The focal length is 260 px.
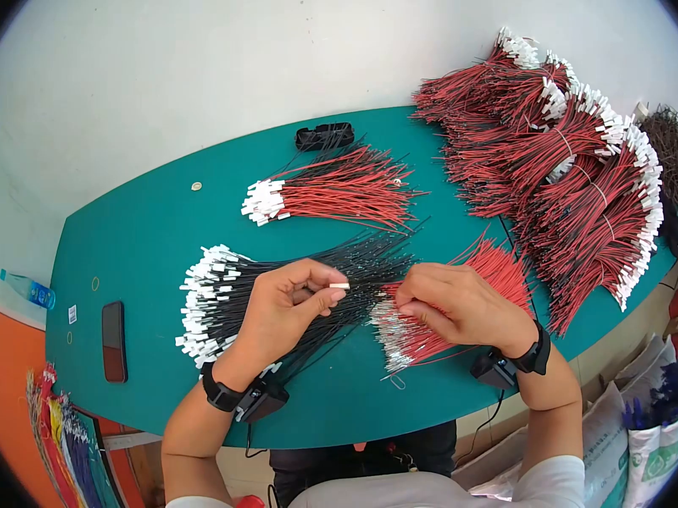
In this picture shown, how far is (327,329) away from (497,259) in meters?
0.27

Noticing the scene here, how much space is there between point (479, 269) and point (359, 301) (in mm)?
183

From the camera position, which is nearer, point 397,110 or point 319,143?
point 319,143

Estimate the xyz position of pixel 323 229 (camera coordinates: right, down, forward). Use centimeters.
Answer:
(-2.4, -3.8, 40.0)

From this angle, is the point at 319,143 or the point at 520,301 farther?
the point at 319,143

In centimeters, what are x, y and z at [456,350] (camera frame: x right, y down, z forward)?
(15.6, 13.0, 30.5)

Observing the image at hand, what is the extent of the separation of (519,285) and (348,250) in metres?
0.27

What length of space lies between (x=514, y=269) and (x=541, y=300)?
0.231ft

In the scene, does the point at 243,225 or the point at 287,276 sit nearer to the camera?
the point at 287,276

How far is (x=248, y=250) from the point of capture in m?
0.40

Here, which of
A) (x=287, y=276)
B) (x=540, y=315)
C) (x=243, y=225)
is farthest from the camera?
(x=243, y=225)

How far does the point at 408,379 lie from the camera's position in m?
0.31

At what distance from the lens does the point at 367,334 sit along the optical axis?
32.9 centimetres

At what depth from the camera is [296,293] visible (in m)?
0.28

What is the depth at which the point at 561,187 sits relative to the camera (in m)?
0.28

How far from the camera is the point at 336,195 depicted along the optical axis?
39.2 centimetres

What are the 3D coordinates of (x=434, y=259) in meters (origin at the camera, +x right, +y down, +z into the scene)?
(0.139, 0.008, 0.365)

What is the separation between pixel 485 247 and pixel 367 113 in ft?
1.17

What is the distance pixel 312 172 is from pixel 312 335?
24.9cm

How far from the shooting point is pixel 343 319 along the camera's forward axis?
0.33m

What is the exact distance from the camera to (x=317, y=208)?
39.6 cm

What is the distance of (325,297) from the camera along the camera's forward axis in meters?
0.25

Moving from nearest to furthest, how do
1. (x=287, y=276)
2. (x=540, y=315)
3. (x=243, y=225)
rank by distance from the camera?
(x=287, y=276), (x=540, y=315), (x=243, y=225)
